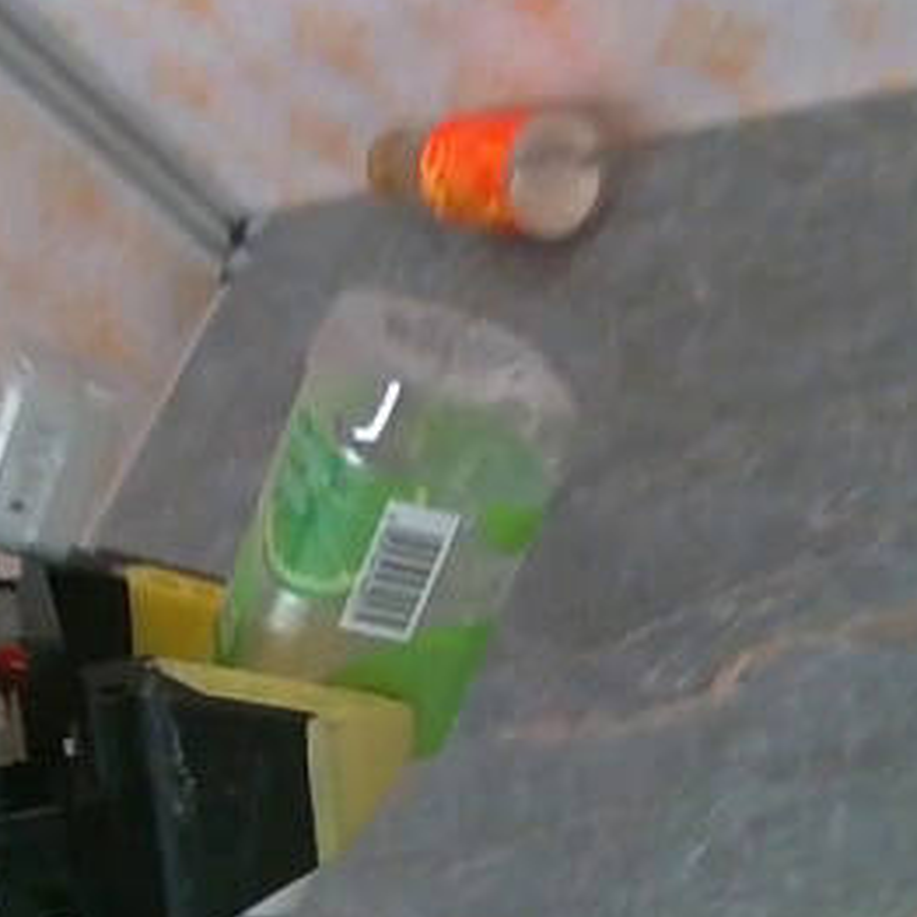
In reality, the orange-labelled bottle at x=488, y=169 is two inches wide.
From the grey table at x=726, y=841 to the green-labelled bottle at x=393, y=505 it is eight inches.
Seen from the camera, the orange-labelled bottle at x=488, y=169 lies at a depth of twenty-six inches.
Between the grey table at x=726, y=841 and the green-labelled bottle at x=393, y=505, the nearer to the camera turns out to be the green-labelled bottle.
